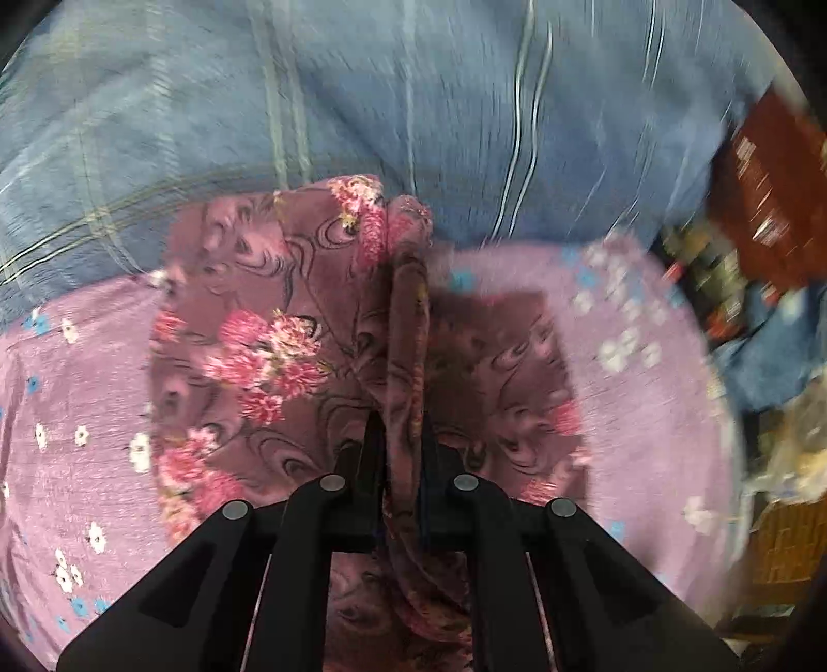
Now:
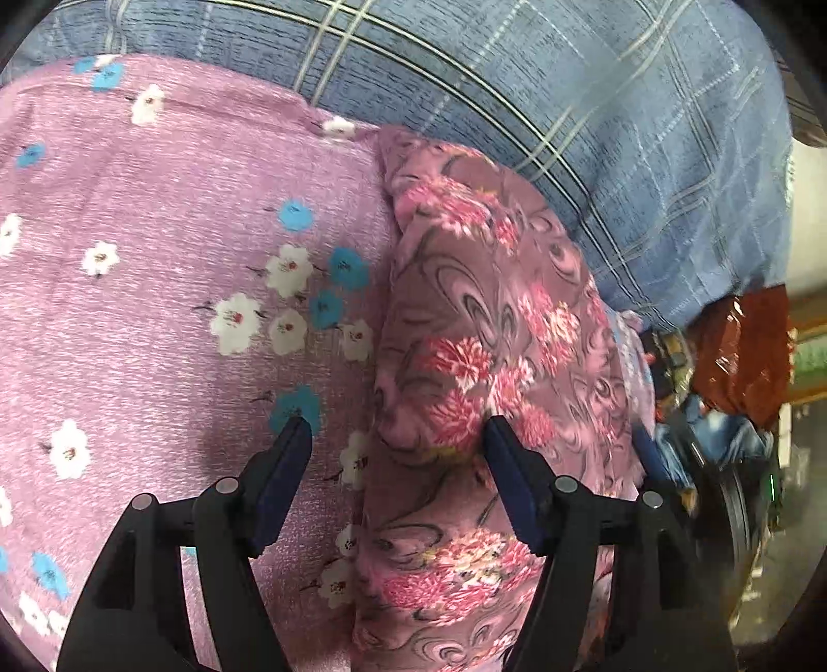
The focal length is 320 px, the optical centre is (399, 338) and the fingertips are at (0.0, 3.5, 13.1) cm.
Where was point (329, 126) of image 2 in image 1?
[156, 282]
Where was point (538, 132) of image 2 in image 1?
[264, 162]
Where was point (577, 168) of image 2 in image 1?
[342, 148]
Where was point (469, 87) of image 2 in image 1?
[186, 192]
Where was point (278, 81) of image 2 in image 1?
[118, 272]
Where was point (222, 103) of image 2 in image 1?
[97, 308]
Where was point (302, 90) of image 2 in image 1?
[130, 270]
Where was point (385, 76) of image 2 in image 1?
[148, 232]
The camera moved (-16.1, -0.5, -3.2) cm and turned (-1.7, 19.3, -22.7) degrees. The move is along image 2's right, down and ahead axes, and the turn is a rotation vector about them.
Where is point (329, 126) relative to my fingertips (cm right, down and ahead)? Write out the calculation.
In image 1: (156, 282)
Lens distortion: too large to triangulate
Estimated depth ≈ 14.9 cm
Right of the camera ≈ -4.0 cm
Down from the camera ≈ -12.1 cm
Offset = (right, down, depth) - fingertips = (-4.0, -12.1, 14.9) - (0.0, 3.5, 13.1) = (-4.0, -15.6, 1.8) cm
Is that point where the fingertips would close? no
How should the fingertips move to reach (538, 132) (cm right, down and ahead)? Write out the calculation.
In image 1: (264, 162)
Lens distortion: too large to triangulate
Estimated depth ≈ 15.2 cm
Right of the camera ≈ 8.5 cm
Down from the camera ≈ -12.7 cm
Offset = (right, down, depth) - fingertips = (8.5, -12.7, 15.2) - (0.0, 3.5, 13.1) = (8.5, -16.2, 2.1) cm
Is that point where the fingertips would close? no
